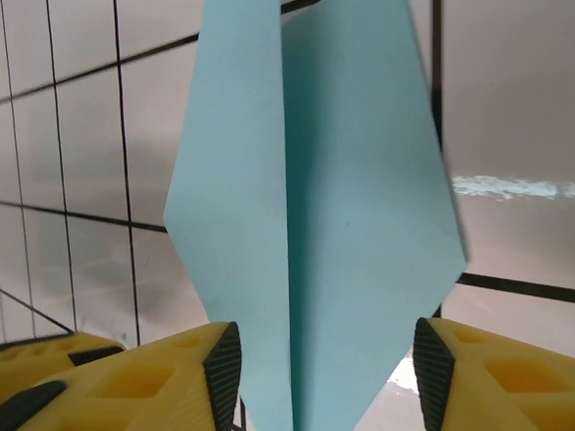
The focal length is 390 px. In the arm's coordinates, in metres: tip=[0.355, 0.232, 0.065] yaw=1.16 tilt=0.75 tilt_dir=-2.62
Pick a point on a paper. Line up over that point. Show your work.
Paper: pixel (377, 260)
Spot straight below the gripper: (419, 288)
Gap right in the picture ≈ -0.016 m
Gap up in the picture ≈ 0.007 m
Picture right, in the arm's axes = (cos(yaw), sin(yaw)) = (cos(1.16), sin(1.16)) = (0.399, 0.917)
Picture up, in the arm's axes = (-sin(yaw), cos(yaw)) = (-0.917, 0.399)
Move = gap right · picture right + gap up · picture up = -0.016 · (0.399, 0.917) + 0.007 · (-0.917, 0.399) = (-0.013, -0.012) m
Goal = tip + move = (0.355, 0.232) + (-0.013, -0.012) = (0.342, 0.220) m
Length of the move = √((-0.013)² + (-0.012)²) = 0.018 m
Lined up already (within 0.02 m)? 0.018 < 0.02, so yes
